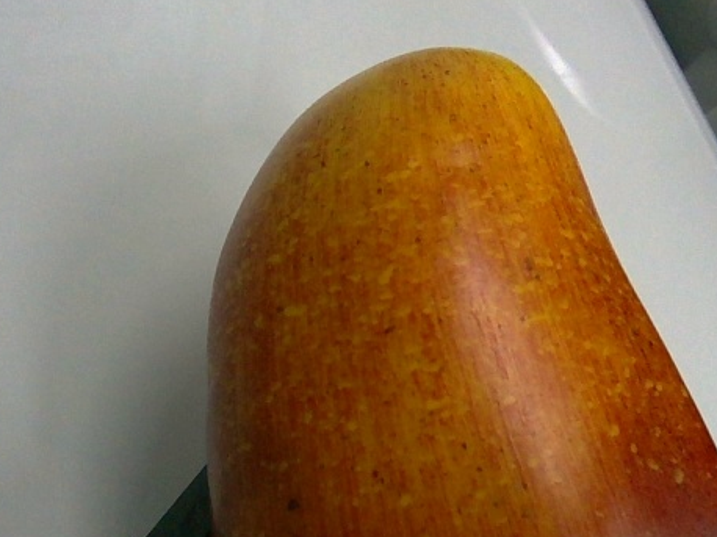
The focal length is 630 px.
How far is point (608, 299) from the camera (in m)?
0.068
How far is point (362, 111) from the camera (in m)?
0.072
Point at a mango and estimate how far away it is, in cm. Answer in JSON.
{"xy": [456, 376], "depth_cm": 5.9}
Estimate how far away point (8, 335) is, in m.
0.111
